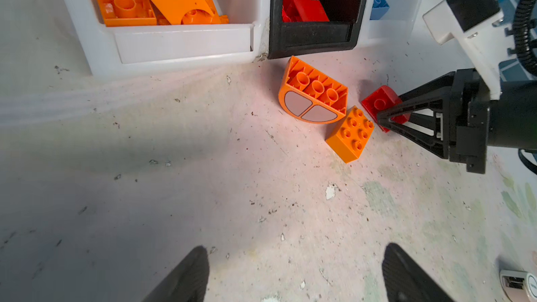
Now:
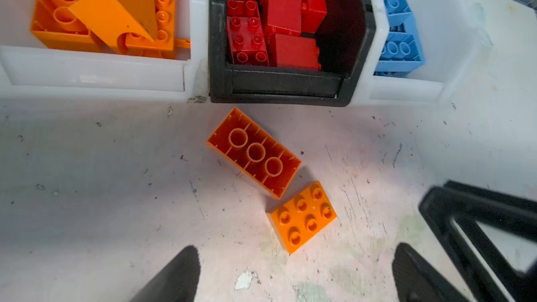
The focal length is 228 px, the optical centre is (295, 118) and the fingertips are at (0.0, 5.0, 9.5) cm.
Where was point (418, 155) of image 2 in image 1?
[399, 80]
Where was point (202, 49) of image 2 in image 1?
[267, 10]
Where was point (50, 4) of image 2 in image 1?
out of view
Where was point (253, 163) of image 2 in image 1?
[319, 95]
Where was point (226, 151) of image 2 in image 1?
[300, 89]
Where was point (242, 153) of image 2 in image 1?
[310, 89]
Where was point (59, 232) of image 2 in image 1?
[186, 193]
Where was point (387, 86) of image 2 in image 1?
[376, 27]
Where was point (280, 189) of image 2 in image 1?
[343, 109]
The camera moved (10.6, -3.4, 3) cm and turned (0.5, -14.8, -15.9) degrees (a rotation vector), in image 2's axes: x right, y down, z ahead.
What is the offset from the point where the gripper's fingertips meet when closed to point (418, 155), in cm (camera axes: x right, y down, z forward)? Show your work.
Match in image 1: (399, 80)
Lens distortion: small
Corrected for the turn = (399, 80) rotated by (-0.5, 14.8, 15.9) degrees = (489, 120)
Parallax in x = 489 - 418 = 71 px
Pixels from centre = 489 - 295 = 194 px
Depth = (focal length · move right - pixels from centre · move ahead) / parallax = (228 · 10.6 - 194 · 3) / 71 = (2416.8 - 582) / 71 = 1834.8 / 71 = 25.8 cm
Right of the camera ≈ 13.9 cm
Down from the camera ≈ 3.9 cm
From the fingertips = (right, down, depth) - fingertips = (13.9, 3.9, 25.8) - (0.0, 5.0, 9.5) = (13.9, -1.1, 16.3) cm
Would the fingertips close on that exact spot? no
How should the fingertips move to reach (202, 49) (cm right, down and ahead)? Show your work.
Match in image 1: (267, 10)
Lens distortion: small
Corrected for the turn = (267, 10) rotated by (-0.5, 14.8, 15.9) degrees = (356, 15)
Parallax in x = 356 - 202 = 154 px
Pixels from centre = 356 - 295 = 61 px
Depth = (focal length · move right - pixels from centre · move ahead) / parallax = (228 · 10.6 - 61 · 3) / 154 = (2416.8 - 183) / 154 = 2233.8 / 154 = 14.5 cm
Right of the camera ≈ -6.0 cm
Down from the camera ≈ -4.1 cm
From the fingertips = (right, down, depth) - fingertips = (-6.0, -4.1, 14.5) - (0.0, 5.0, 9.5) = (-6.0, -9.1, 5.0) cm
Would the fingertips close on that exact spot? no
